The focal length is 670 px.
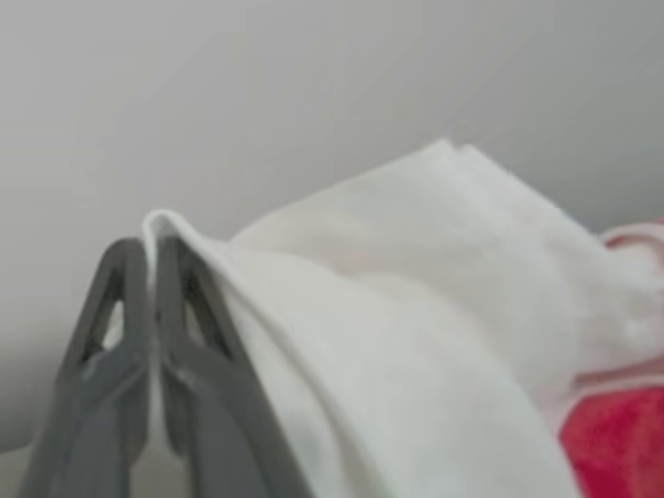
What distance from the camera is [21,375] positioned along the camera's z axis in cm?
54.9

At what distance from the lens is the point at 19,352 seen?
52.5 centimetres

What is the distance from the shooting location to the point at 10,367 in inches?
21.13

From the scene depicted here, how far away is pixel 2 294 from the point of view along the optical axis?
47.1 cm
